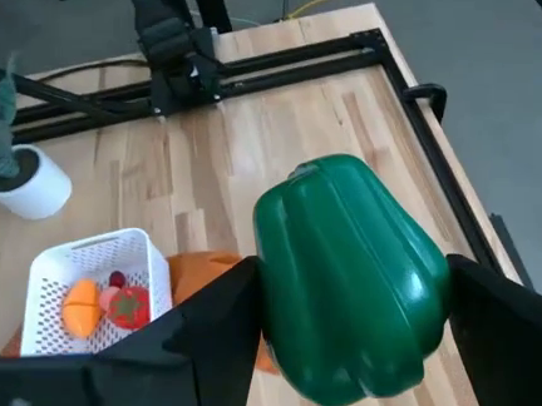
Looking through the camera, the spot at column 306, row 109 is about 28.6 inches away.
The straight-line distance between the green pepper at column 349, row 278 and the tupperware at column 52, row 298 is 22.0 inches.
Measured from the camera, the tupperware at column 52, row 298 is 21.5 inches away.
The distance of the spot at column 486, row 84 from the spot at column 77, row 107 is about 70.2 inches.
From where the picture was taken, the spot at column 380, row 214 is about 3.5 inches away.
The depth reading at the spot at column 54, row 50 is 93.4 inches.
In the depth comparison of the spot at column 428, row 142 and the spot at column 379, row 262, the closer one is the spot at column 379, row 262.
